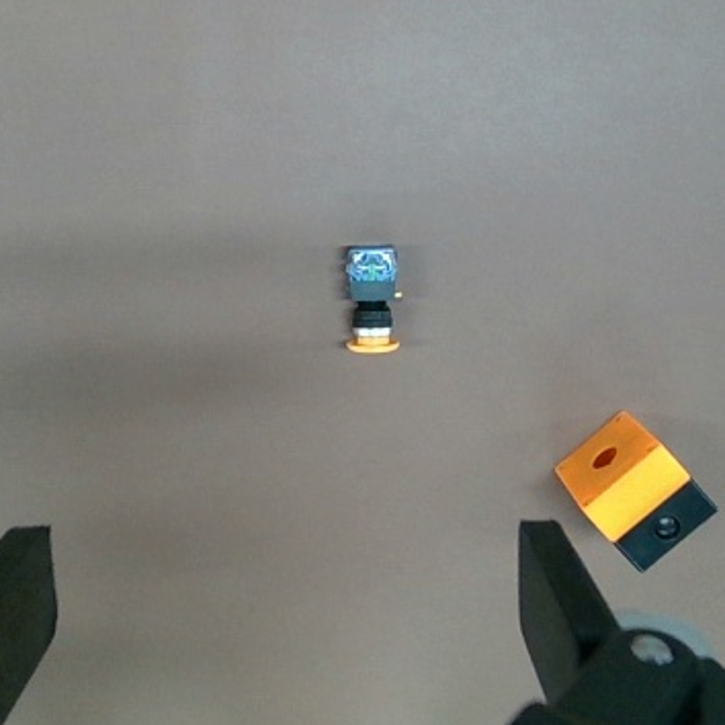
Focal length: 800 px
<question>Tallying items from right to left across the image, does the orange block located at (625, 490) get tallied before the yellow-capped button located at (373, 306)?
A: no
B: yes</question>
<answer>B: yes</answer>
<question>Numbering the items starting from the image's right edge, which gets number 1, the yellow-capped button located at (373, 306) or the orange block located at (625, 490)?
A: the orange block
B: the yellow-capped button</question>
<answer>A: the orange block</answer>
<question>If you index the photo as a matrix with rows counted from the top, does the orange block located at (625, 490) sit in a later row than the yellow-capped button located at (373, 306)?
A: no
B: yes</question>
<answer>B: yes</answer>
